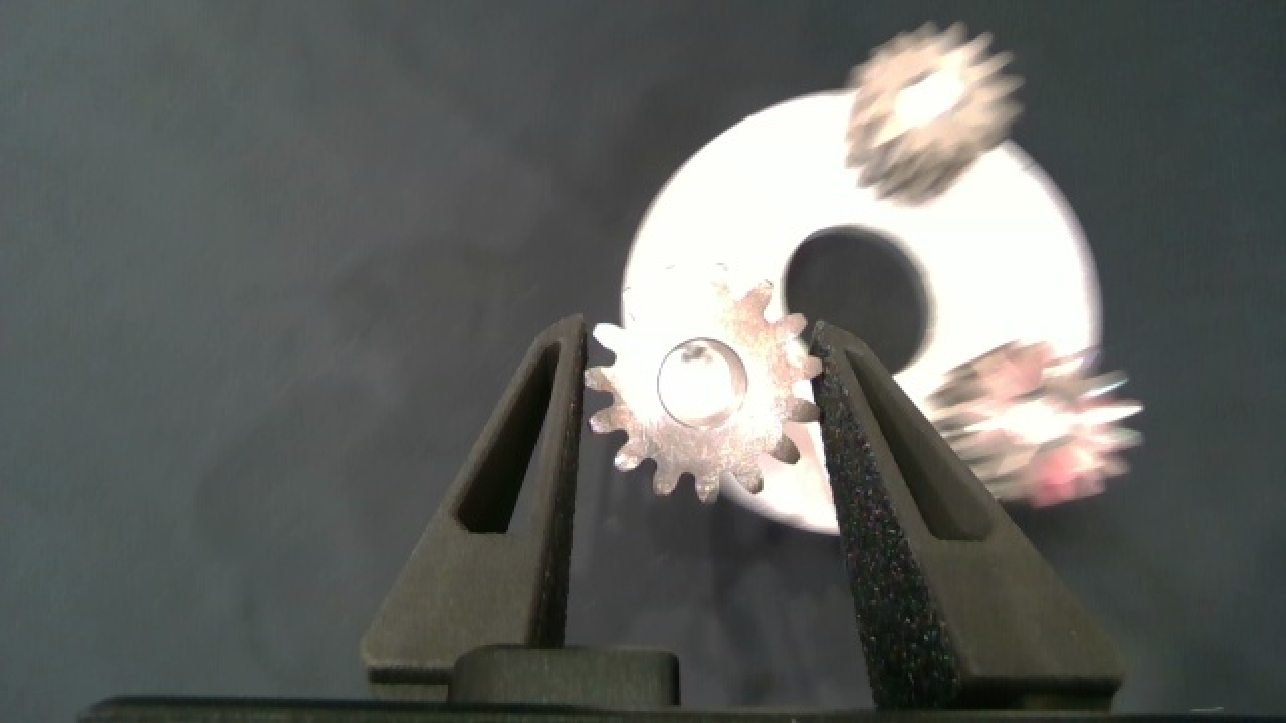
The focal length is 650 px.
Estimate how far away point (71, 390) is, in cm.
20.7
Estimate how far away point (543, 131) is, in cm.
21.9
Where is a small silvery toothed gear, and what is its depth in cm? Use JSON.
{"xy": [1029, 414], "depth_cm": 16.3}
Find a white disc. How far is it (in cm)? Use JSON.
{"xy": [766, 189], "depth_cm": 20.3}
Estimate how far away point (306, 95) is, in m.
0.224
